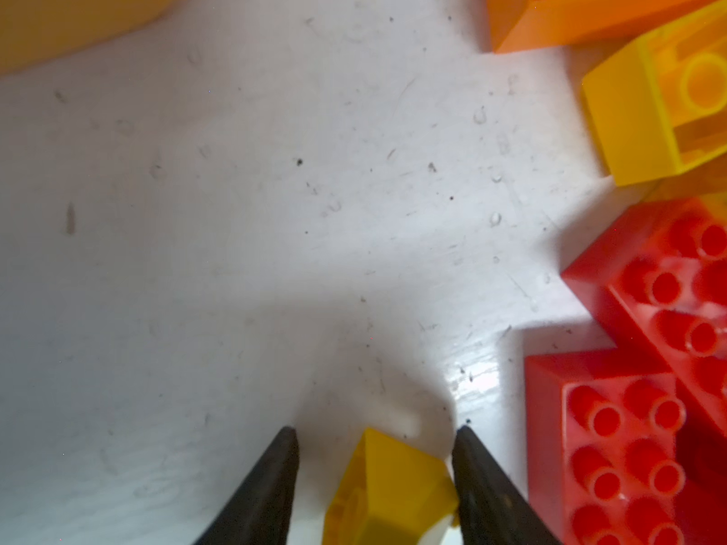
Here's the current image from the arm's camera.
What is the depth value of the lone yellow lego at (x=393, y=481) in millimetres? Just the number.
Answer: 84
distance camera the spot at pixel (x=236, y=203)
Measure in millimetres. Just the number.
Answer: 90
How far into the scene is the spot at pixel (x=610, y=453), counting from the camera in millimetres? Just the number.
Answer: 80
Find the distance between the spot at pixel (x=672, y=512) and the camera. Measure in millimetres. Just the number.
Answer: 78
